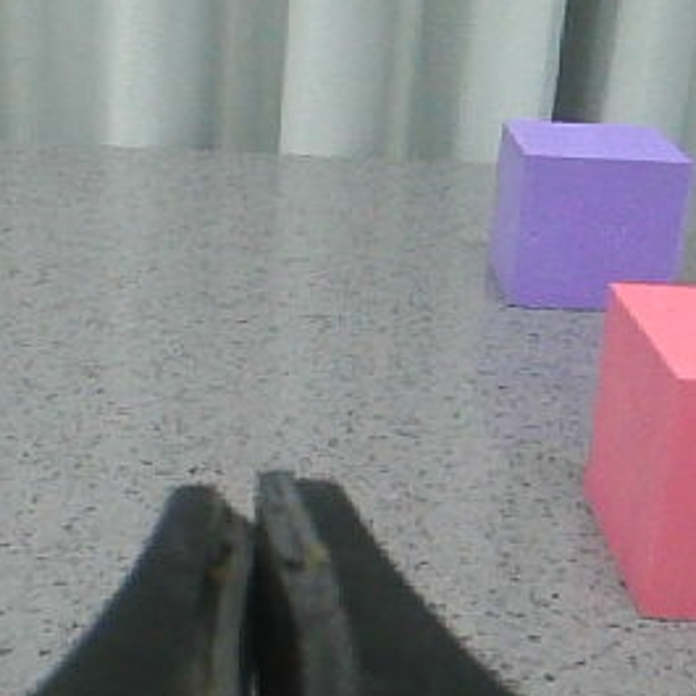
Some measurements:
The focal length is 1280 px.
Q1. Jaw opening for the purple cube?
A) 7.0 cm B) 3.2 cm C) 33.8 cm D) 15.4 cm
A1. A

